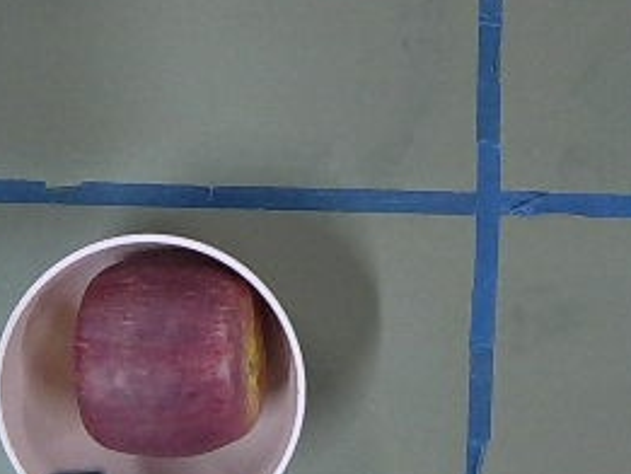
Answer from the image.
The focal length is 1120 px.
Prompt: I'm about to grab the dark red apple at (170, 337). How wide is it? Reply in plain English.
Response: To grasp the dark red apple at (170, 337), the gripper must open about 6.8 centimetres.

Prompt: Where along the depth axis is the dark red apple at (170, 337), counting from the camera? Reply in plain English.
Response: Seen from the camera, the dark red apple at (170, 337) lies at a depth of 41.2 centimetres.

